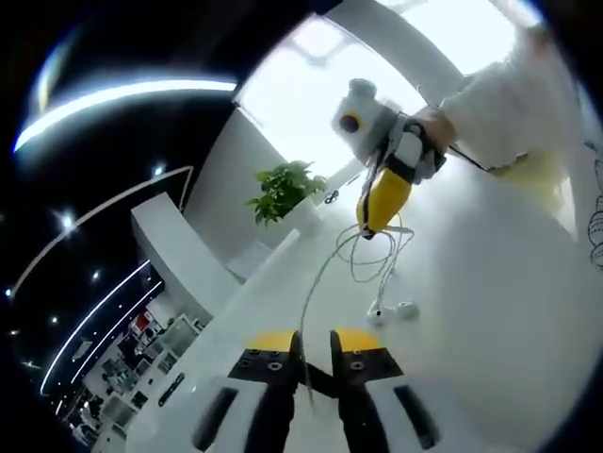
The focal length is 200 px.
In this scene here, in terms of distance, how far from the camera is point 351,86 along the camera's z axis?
169mm

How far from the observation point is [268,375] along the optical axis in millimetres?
62

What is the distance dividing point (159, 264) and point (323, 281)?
301.6 cm

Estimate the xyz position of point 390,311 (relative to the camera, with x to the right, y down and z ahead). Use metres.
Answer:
(0.068, 0.064, 0.146)

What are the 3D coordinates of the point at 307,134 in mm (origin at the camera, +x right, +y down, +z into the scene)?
(-12, -1179, 2093)

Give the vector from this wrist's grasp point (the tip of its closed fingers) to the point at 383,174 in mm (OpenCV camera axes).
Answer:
(55, -93, 2)

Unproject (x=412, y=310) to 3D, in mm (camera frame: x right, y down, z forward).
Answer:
(80, 58, 129)

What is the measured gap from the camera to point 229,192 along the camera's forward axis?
112.00 inches

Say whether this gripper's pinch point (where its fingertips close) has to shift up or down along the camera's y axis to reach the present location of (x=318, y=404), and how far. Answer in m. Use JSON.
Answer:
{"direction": "down", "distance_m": 0.074}

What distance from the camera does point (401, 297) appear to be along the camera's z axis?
150 mm

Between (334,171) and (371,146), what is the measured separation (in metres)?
2.124

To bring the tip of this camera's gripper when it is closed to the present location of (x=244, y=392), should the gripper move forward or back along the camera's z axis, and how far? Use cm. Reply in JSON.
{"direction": "back", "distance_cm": 7.5}

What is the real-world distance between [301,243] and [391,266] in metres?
0.546

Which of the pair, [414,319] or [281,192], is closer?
[414,319]

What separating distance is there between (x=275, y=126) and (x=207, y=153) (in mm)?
1429

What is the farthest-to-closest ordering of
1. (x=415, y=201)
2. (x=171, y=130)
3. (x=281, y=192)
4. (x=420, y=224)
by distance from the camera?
(x=171, y=130) > (x=281, y=192) > (x=415, y=201) > (x=420, y=224)

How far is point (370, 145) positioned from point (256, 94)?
2.606m

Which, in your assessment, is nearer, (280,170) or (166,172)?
(280,170)

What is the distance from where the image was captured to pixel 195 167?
2881mm

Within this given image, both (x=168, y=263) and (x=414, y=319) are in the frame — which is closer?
(x=414, y=319)

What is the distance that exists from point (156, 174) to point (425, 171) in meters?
3.261

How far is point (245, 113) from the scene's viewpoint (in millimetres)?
2195

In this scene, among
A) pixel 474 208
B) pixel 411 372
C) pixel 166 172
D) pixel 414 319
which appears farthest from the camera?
pixel 166 172

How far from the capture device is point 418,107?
4.744 feet

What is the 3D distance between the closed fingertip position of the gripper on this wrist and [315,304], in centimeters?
13.5

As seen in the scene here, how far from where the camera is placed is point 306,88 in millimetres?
1797

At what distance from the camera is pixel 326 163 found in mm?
2190
